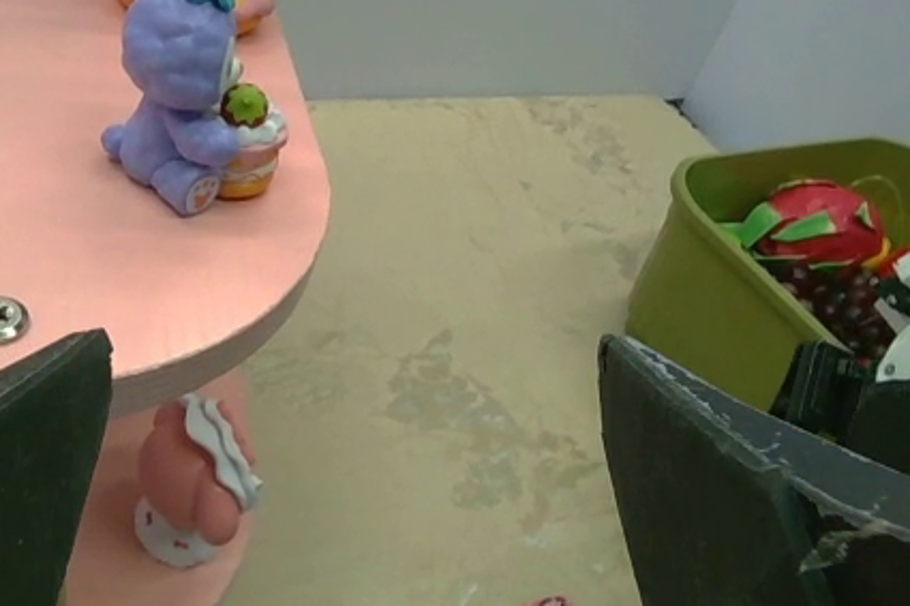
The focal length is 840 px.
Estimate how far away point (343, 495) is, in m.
0.579
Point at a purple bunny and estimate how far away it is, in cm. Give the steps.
Position in the image: (176, 146)
Edges: (127, 18), (234, 39)
Span in the image = √((234 − 127)² + (39 − 18)²) = 109 px
True span ≈ 2.7 cm
Depth = focal length × true span / span in the image = 840 × 2.7 / 109 = 20.8 cm
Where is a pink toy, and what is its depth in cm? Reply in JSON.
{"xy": [195, 463], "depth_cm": 29.2}
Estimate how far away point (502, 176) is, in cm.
94.3
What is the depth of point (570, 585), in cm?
56.7
